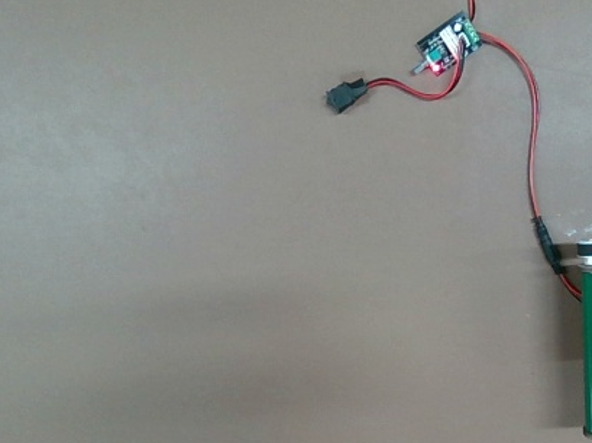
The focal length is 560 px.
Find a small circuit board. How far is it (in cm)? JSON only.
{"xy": [456, 36], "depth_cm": 50.3}
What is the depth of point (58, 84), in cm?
54.3
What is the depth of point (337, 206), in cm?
54.9
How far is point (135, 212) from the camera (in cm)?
56.3
